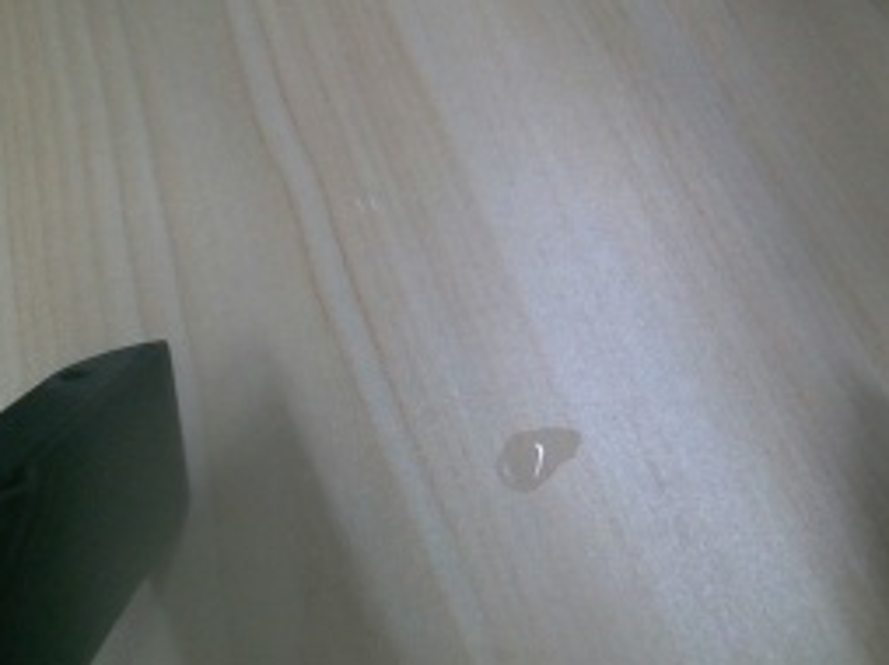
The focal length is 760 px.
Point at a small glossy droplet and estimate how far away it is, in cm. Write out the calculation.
Position in the image: (540, 449)
Edges: (505, 479), (563, 428)
Size in the image = sqrt((563 - 505)**2 + (479 - 428)**2) = 77 px
Real size ~ 1.0 cm
Depth = focal length * real size / size in the image = 760 * 1.0 / 77 = 9.9 cm
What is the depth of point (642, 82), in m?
0.129
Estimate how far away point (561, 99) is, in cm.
12.8
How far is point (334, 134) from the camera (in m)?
0.124
